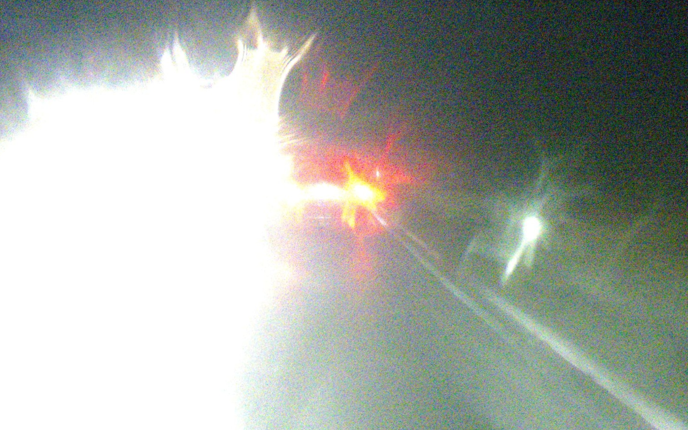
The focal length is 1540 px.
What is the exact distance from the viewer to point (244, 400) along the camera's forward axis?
386 inches

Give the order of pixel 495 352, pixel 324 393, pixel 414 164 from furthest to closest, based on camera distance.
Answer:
pixel 414 164, pixel 495 352, pixel 324 393

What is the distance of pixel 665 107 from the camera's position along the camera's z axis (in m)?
31.9

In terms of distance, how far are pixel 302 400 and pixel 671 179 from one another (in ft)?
72.5

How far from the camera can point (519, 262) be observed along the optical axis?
19112 millimetres

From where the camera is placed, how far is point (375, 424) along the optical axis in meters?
8.88

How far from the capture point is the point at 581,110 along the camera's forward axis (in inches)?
1611

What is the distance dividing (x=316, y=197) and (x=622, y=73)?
853 cm

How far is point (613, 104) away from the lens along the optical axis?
35953mm

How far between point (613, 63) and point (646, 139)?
75.1 inches

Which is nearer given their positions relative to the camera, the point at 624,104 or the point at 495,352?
the point at 495,352

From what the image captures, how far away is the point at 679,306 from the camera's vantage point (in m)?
15.8

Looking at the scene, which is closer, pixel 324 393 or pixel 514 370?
pixel 324 393

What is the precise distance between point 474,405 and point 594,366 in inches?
73.6

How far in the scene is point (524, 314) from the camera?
609 inches

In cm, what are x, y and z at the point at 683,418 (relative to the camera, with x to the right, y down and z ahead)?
(189, 112, 861)

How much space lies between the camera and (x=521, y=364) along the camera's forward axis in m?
11.7

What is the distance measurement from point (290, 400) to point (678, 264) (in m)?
10.7

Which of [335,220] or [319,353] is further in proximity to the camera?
[335,220]

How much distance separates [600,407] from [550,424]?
84cm

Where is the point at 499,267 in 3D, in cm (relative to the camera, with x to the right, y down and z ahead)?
(194, 65, 1924)

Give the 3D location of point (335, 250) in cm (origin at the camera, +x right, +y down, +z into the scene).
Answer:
(-18, 71, 3124)

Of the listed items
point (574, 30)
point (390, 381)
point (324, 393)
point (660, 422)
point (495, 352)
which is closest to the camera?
point (660, 422)
